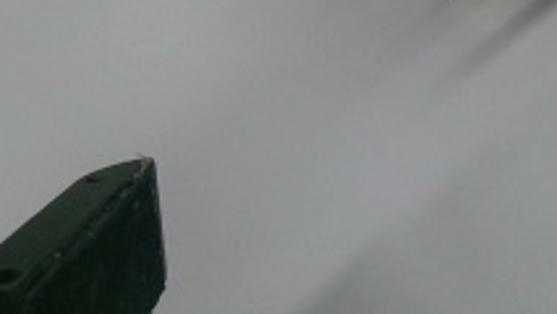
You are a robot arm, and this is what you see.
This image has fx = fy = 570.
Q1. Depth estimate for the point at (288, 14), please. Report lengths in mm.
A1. 208 millimetres

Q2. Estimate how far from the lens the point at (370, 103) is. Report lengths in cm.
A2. 18.1 centimetres

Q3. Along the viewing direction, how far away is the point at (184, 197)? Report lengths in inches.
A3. 6.8 inches

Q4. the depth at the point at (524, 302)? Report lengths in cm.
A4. 14.0 centimetres

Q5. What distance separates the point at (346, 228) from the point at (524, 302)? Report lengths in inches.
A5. 2.0 inches

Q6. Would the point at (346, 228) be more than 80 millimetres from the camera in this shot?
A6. Yes

